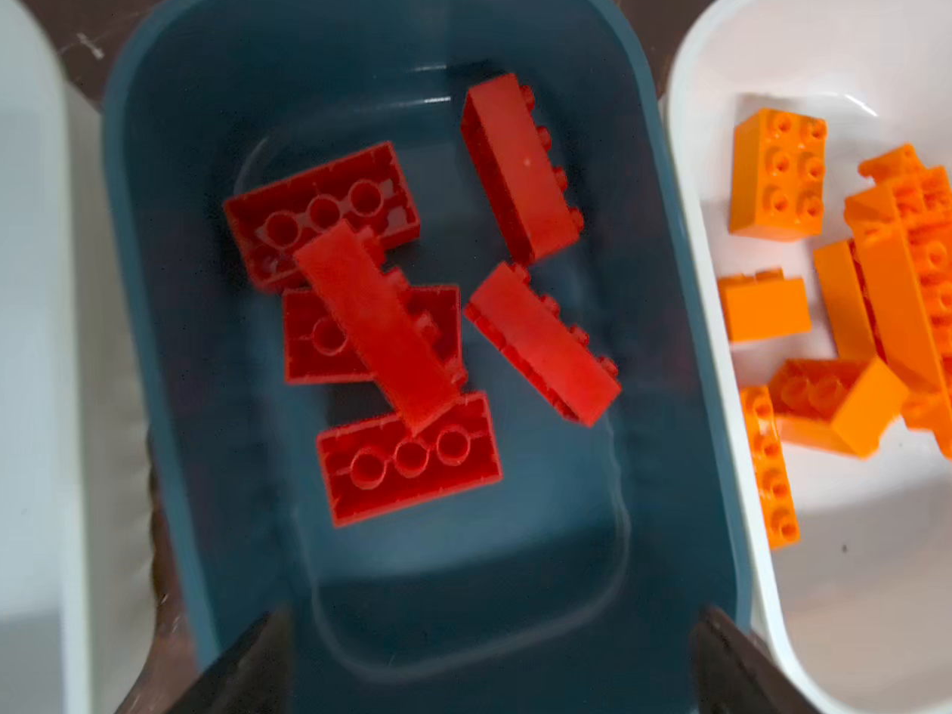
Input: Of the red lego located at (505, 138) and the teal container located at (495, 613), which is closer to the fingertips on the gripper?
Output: The teal container
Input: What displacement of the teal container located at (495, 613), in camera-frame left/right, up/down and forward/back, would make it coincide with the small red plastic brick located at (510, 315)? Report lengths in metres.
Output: Right 0.005 metres, up 0.115 metres, back 0.025 metres
